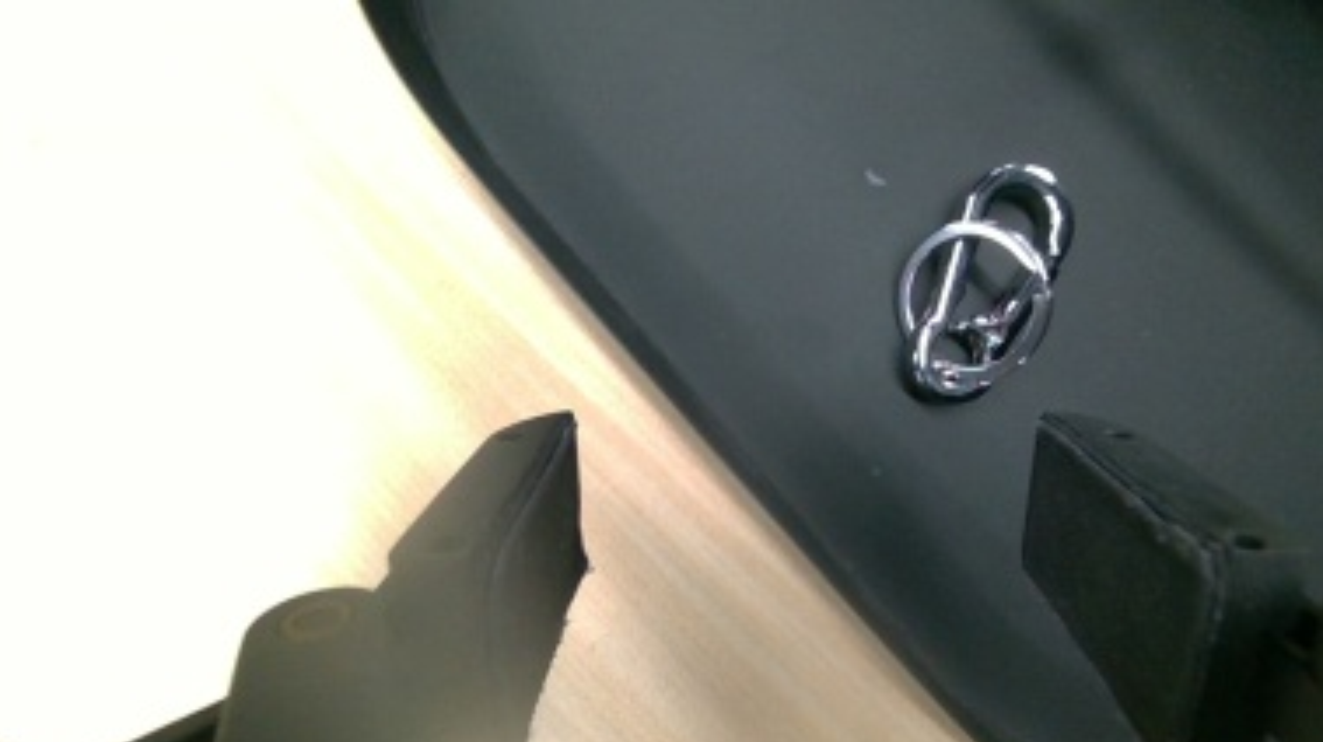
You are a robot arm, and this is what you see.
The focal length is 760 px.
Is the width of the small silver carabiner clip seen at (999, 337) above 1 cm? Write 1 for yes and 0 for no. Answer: 1
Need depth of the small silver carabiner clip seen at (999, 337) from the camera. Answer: Approx. 156 mm
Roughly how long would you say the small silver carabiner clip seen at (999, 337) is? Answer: Approx. 49 mm
